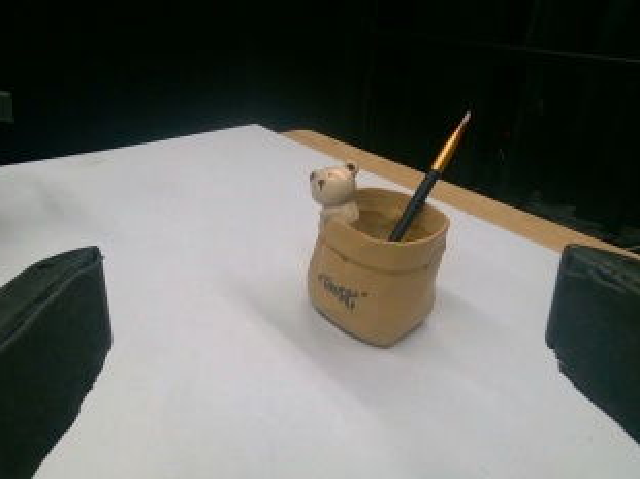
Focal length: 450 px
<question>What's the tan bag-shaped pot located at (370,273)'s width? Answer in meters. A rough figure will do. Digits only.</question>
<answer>0.07</answer>
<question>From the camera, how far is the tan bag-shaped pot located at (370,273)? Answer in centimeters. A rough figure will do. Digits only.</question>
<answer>26</answer>
